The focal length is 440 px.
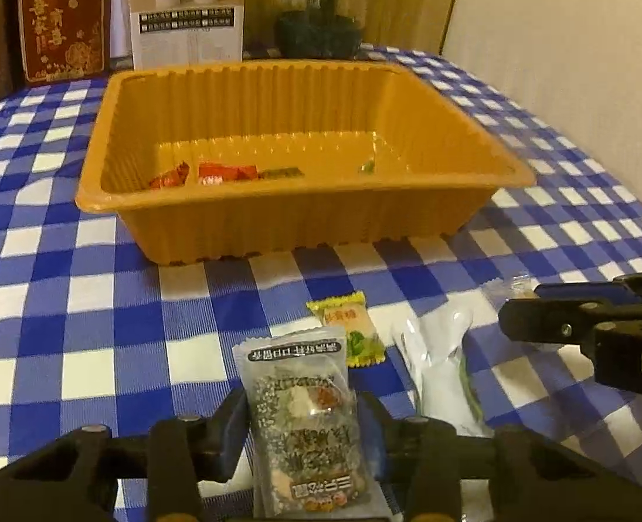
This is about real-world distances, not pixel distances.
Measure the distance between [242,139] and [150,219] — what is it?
0.19m

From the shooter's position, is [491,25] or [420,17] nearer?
[491,25]

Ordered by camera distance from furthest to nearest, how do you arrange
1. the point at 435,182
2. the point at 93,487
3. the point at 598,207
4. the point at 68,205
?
1. the point at 598,207
2. the point at 68,205
3. the point at 435,182
4. the point at 93,487

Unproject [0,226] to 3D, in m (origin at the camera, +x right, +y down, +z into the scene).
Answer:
(-0.228, -0.029, 0.251)

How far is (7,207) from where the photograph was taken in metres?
0.27

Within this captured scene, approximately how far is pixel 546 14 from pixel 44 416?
2.400ft

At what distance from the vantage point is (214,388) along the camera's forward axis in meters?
0.20

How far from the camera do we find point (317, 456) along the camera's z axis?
0.447ft

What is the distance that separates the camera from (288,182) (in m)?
0.21

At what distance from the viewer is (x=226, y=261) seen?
26.2 cm

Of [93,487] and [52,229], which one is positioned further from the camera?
[52,229]

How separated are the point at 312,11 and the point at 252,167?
13.74 inches

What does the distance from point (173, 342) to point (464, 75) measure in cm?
66.0

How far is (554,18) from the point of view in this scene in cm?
50.2

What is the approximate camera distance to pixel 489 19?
0.62 m

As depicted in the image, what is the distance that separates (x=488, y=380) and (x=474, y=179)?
0.389 ft

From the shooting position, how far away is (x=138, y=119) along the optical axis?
1.096 feet

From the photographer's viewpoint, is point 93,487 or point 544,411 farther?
point 544,411

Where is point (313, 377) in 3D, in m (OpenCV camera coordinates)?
(-0.003, 0.042, 0.153)

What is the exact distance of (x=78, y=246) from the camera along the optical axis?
252 millimetres

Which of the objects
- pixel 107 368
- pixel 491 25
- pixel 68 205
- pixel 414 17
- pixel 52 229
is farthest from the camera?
pixel 414 17

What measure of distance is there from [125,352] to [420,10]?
0.74 m

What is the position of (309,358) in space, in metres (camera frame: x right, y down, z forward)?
(-0.004, 0.036, 0.158)
